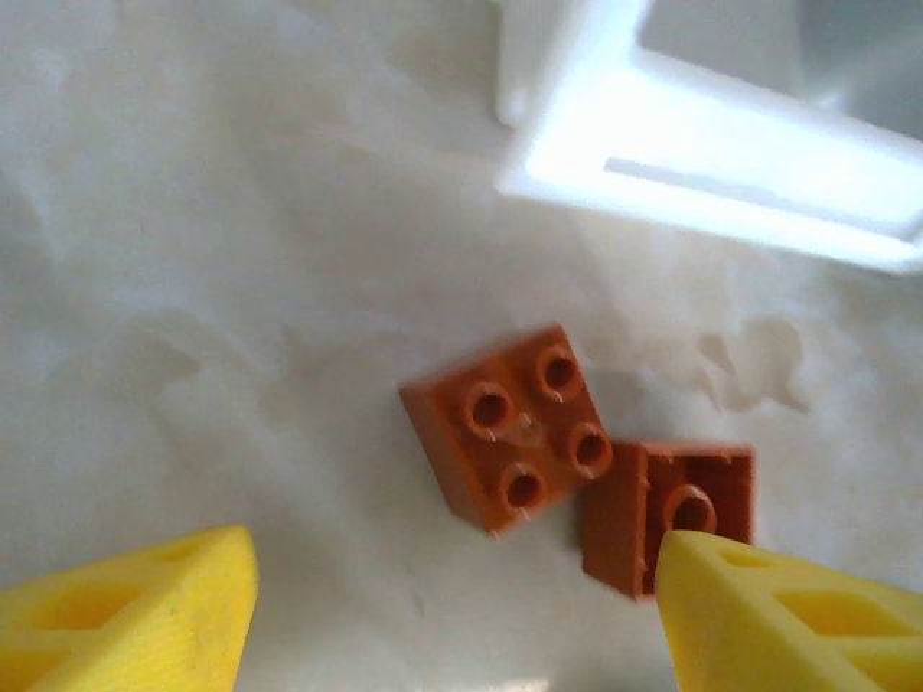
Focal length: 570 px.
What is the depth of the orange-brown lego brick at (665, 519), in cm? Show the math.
Actual span ≈ 3.7 cm
Endpoints: (580, 517), (751, 523)
Apparent span = √((751 − 580)² + (523 − 517)²) = 171 px
Depth = focal length × actual span ÷ apparent span = 570 × 3.7 ÷ 171 = 12.3 cm
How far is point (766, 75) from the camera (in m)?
0.163
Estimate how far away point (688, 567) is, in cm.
8.3
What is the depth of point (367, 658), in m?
0.115
